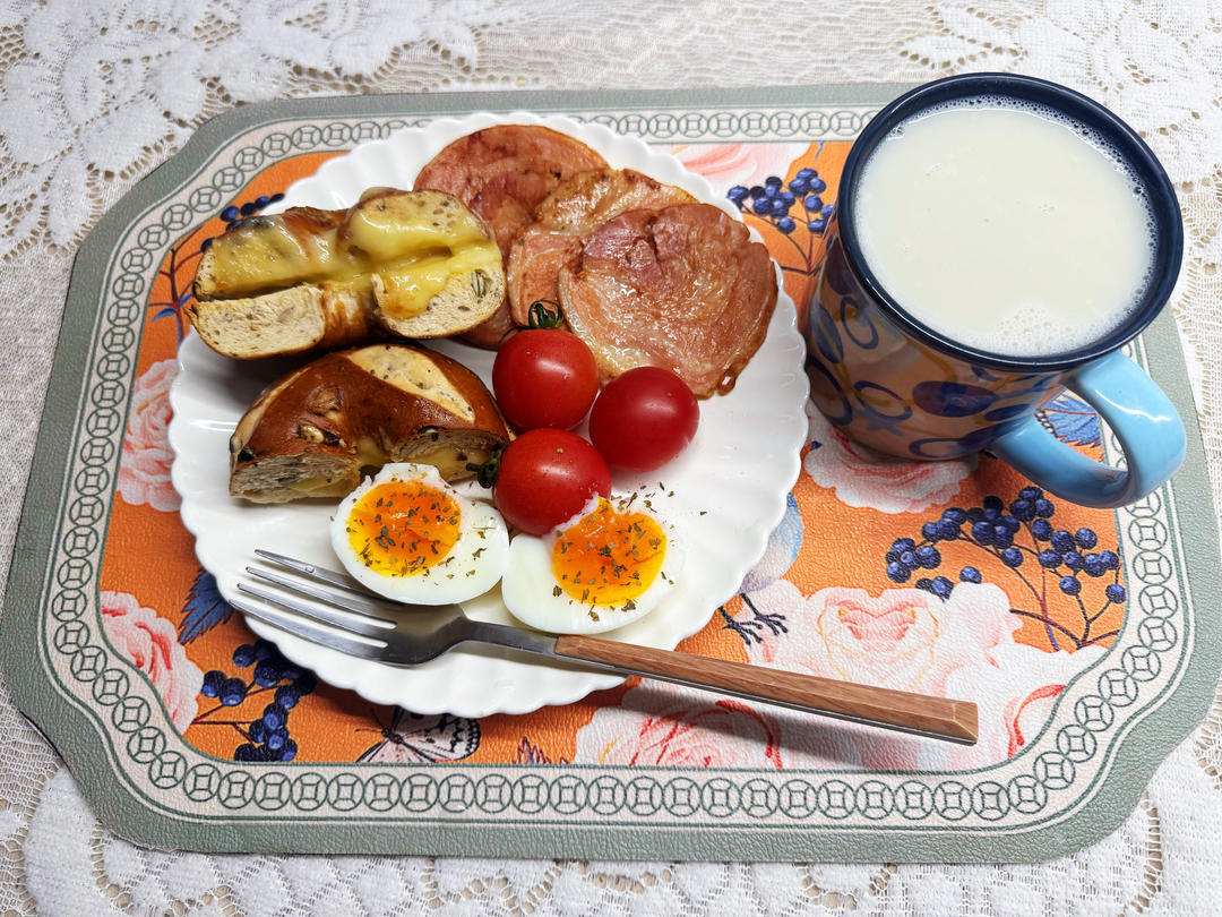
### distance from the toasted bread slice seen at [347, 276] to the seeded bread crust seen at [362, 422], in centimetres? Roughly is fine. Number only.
5

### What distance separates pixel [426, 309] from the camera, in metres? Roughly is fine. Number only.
0.37

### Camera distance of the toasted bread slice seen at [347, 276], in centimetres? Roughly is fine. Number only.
38

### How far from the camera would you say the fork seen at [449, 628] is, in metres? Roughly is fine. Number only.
0.36

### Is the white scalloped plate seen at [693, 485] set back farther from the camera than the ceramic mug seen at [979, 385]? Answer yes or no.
yes

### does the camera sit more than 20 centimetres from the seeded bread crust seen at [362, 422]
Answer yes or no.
yes

